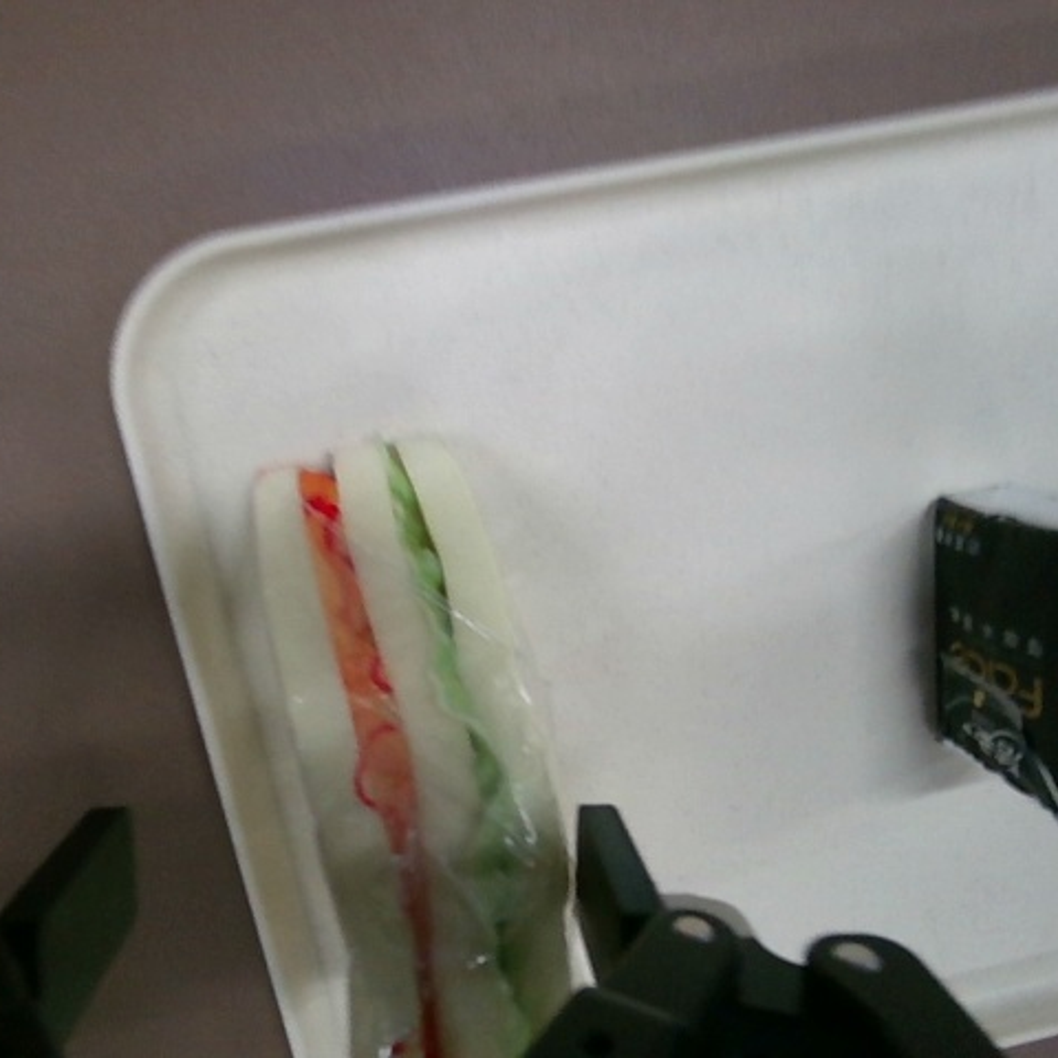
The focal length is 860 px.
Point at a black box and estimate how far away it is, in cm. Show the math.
Location: (1050, 585)
Edges: (1049, 497), (1049, 805)
Span in pixels = 805 - 497 = 308 px
Physical span ~ 7.4 cm
Distance = focal length * physical span / span in pixels = 860 * 7.4 / 308 = 20.7 cm
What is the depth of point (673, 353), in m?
0.22
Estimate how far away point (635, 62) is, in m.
0.20
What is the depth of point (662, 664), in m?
0.23
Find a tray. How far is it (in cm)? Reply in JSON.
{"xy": [708, 373], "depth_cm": 21.9}
